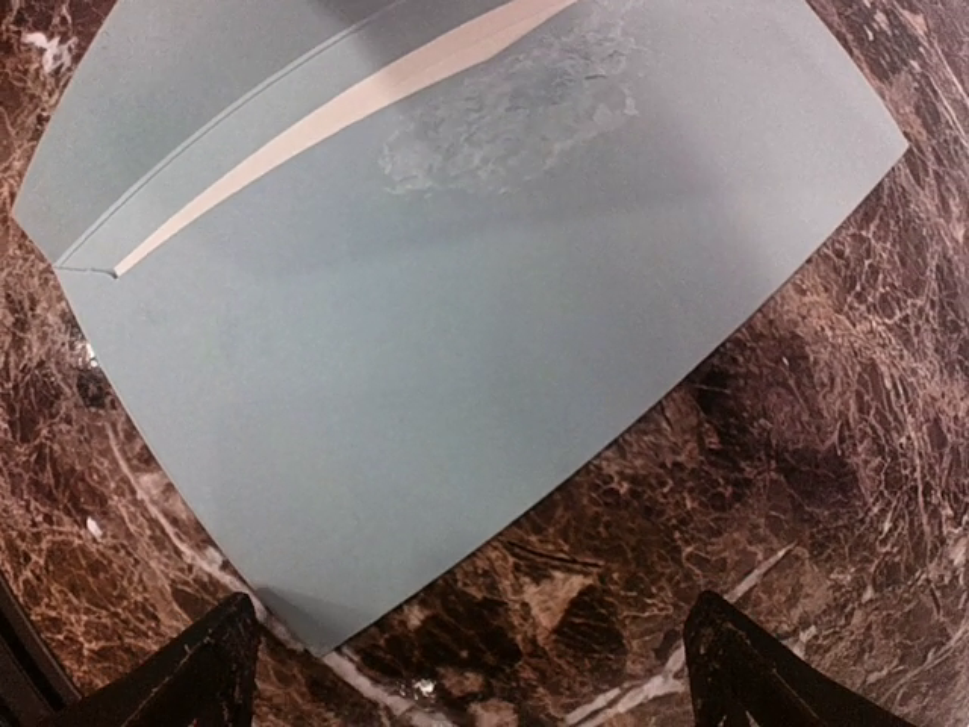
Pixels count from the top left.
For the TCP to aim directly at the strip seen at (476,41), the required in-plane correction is 0.0 inches right and 4.3 inches up.
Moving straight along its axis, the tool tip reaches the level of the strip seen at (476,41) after 2.4 inches.
